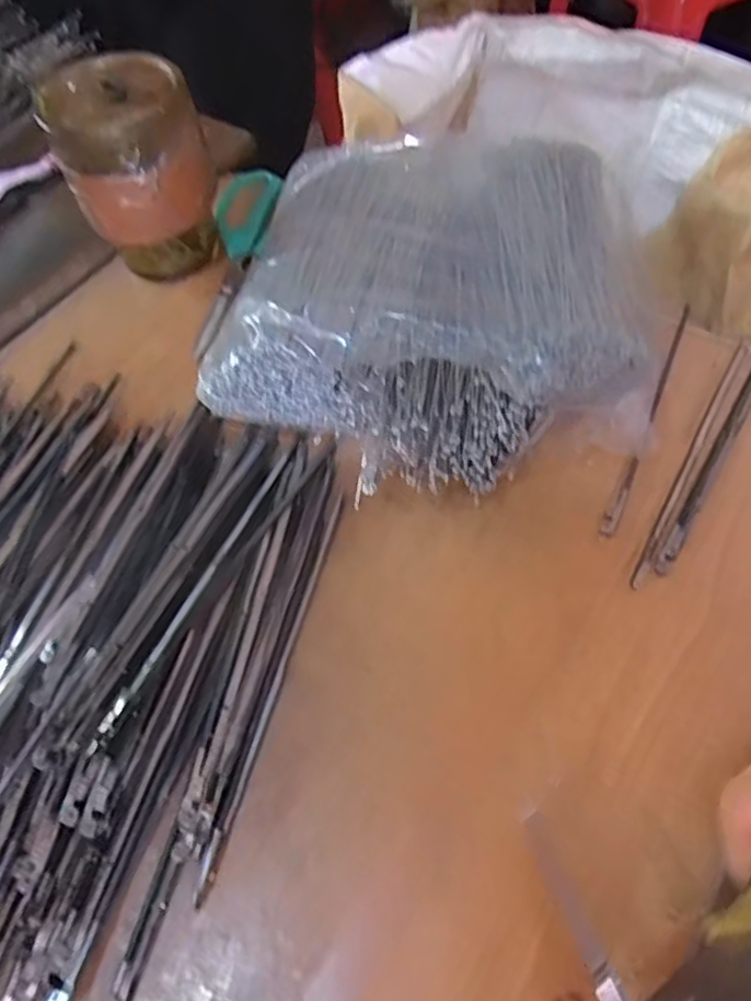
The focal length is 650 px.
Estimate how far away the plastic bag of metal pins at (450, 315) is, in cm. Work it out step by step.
Opposite edges: (199, 364), (651, 364)
Physical size: about 25.1 cm
Apparent size = 651 - 199 = 452 px
Distance from the camera = focal length * physical size / apparent size = 650 * 25.1 / 452 = 36.1 cm
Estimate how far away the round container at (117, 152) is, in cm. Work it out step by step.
Opposite edges: (90, 57), (185, 278)
Physical size: about 15.1 cm
Apparent size = sqrt((185 - 90)^2 + (278 - 57)^2) = 241 px
Distance from the camera = focal length * physical size / apparent size = 650 * 15.1 / 241 = 40.7 cm
